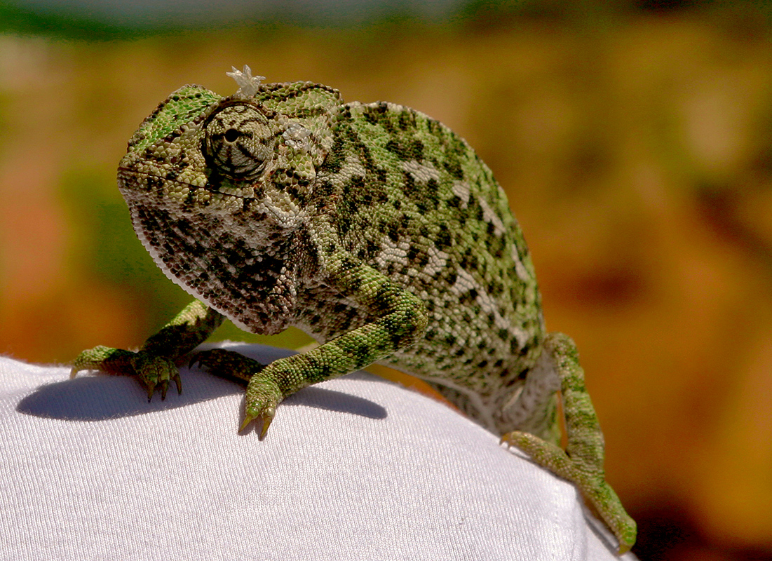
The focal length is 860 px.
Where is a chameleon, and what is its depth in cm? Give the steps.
Pixel: (350, 263)
Edge pixels: (130, 139), (635, 529)
Apparent size = √((635 − 130)² + (529 − 139)²) = 638 px
True size ≈ 9.5 cm
Distance from the camera = focal length × true size ÷ apparent size = 860 × 9.5 ÷ 638 = 12.8 cm
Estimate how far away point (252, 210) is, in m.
0.115
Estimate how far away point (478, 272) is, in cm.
14.3
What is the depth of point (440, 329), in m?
0.140
